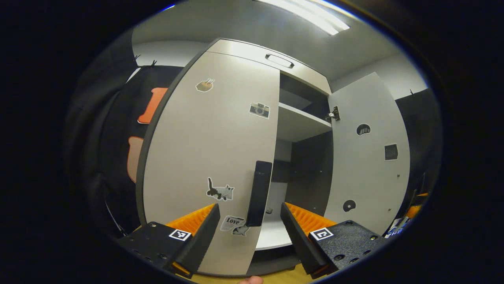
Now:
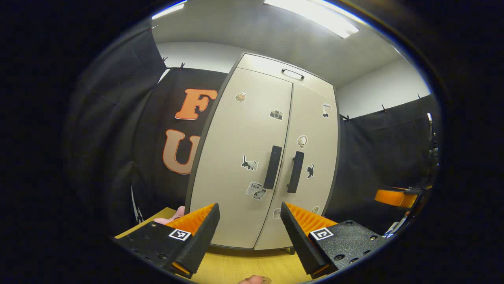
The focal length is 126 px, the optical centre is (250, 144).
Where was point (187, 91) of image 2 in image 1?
[154, 91]
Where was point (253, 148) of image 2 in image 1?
[223, 165]
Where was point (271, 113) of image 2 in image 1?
[252, 108]
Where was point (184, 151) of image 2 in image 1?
hidden
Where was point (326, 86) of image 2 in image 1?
[319, 77]
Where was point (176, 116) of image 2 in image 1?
[139, 120]
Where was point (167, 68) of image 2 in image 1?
[138, 66]
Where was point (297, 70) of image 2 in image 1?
[286, 57]
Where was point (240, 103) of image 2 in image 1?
[203, 94]
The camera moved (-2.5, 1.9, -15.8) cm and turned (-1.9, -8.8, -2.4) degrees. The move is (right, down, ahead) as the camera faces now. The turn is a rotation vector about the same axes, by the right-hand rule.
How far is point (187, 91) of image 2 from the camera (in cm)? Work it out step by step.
In image 1: (154, 91)
Lens distortion: too large to triangulate
Estimated depth ~ 80.6 cm
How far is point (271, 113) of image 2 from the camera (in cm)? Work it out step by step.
In image 1: (252, 108)
Lens distortion: too large to triangulate
Estimated depth ~ 43.0 cm
